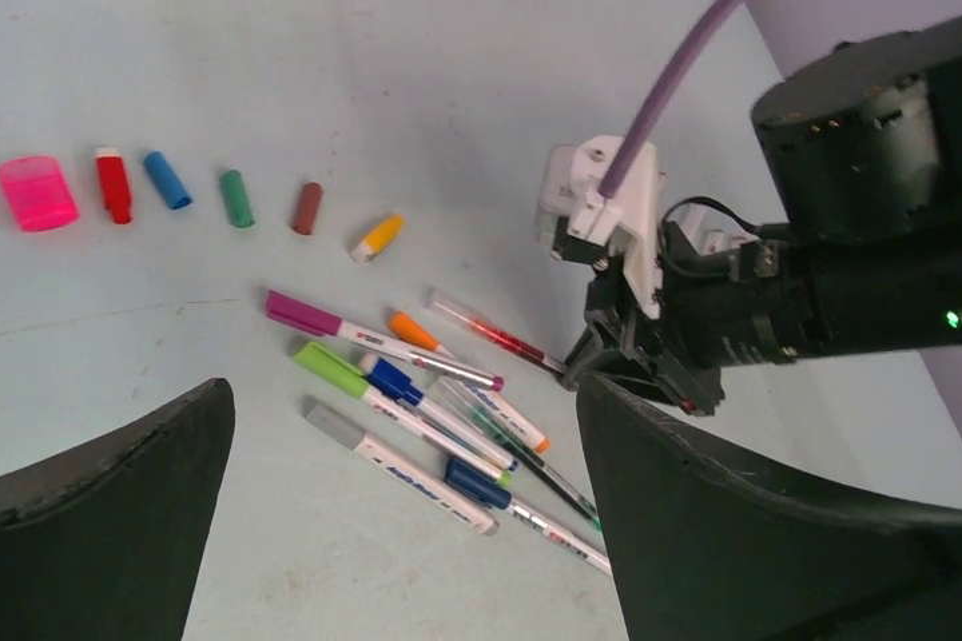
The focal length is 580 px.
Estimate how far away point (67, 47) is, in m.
0.309
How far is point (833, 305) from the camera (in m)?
0.229
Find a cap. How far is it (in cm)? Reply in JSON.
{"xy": [464, 480], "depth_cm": 31.4}
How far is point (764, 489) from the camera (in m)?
0.076
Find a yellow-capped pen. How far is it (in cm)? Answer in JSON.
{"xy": [377, 239], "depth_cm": 33.9}
